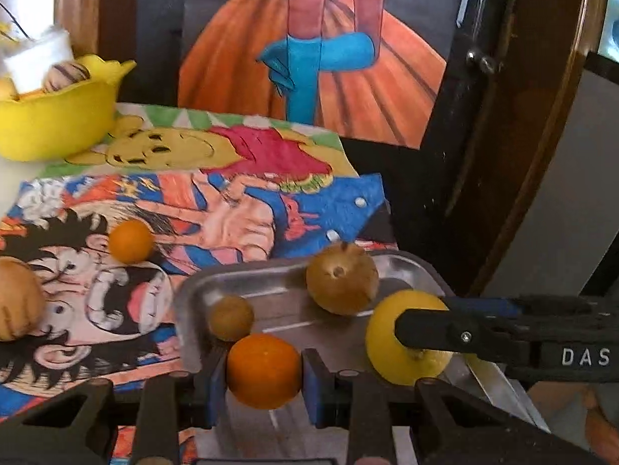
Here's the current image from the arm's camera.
Which way should the yellow bowl at (52, 124) slide to reach the nearer side edge of the photo, left or right?
left
In a right-to-left scan of the image, is the yellow bowl at (52, 124) met before or after the midpoint?
after
